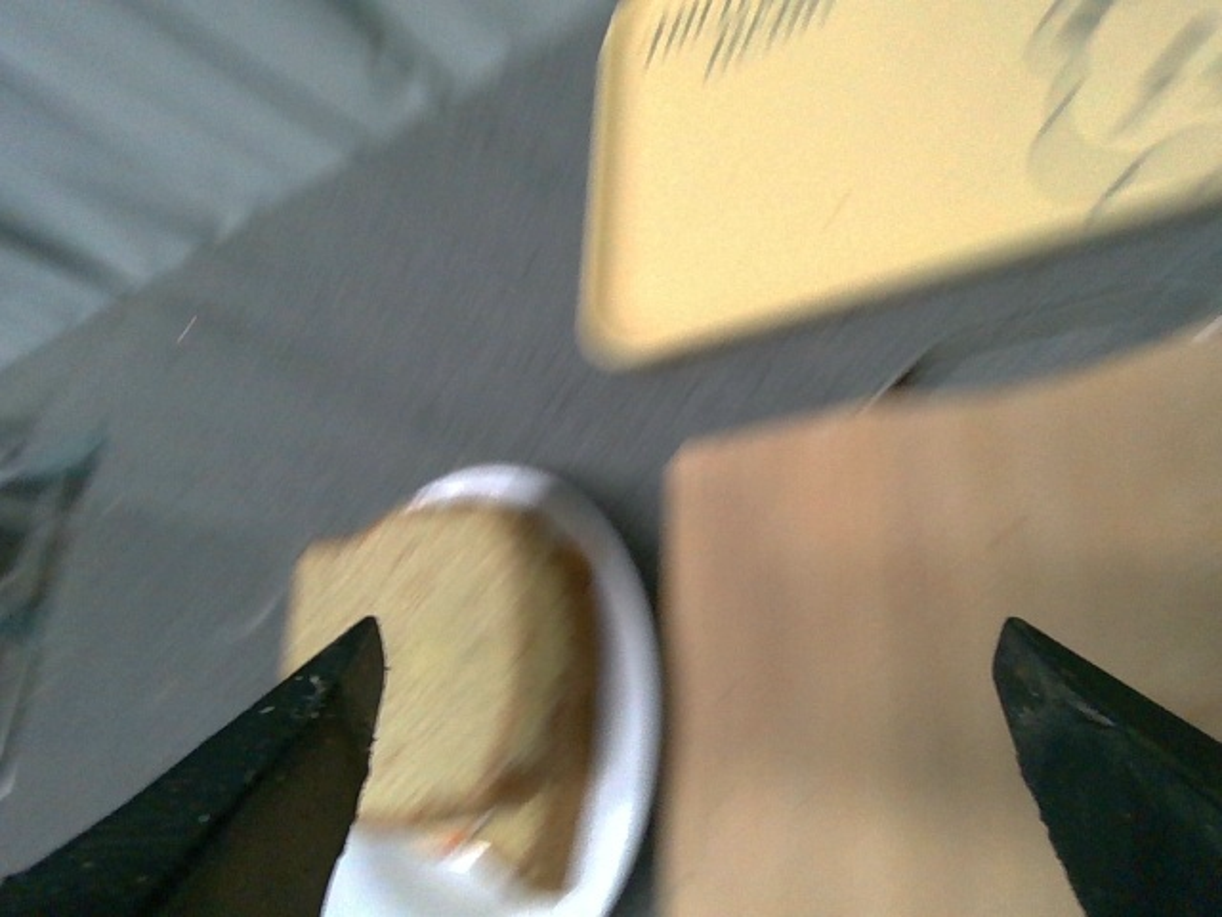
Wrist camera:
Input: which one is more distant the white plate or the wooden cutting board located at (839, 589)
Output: the white plate
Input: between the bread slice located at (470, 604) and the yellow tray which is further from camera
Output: the yellow tray
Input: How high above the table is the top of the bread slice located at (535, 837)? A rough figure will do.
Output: around 0.05 m
